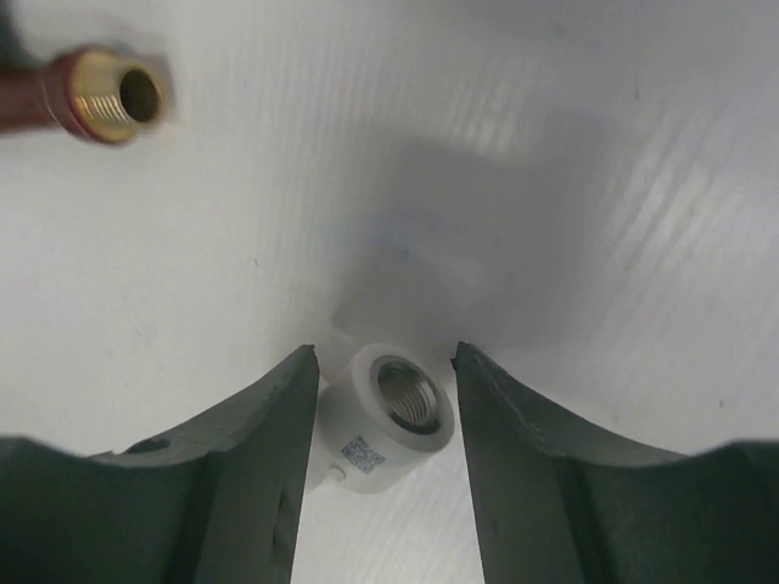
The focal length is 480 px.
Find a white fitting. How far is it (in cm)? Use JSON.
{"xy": [385, 419], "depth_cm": 12.4}
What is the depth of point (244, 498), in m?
0.074
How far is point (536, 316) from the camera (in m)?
0.143
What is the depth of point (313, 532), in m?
0.211
